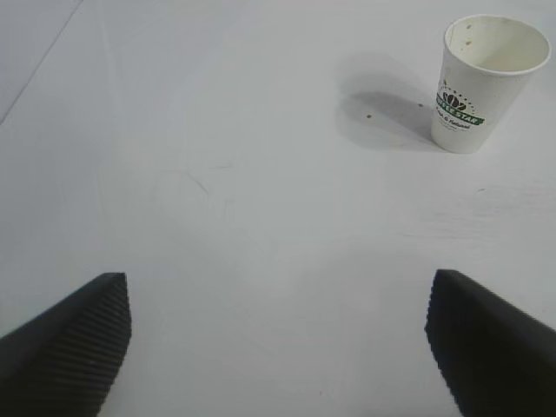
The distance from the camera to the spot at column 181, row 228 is 42.0 centimetres.
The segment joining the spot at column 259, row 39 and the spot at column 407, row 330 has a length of 40.3 centimetres.
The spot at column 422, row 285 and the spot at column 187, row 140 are 28.0 centimetres apart.
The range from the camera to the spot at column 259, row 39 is 58.2 centimetres.
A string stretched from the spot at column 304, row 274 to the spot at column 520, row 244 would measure 19.4 centimetres.
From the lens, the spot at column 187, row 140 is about 48.4 centimetres away.
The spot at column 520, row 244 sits 40.1 centimetres from the camera.
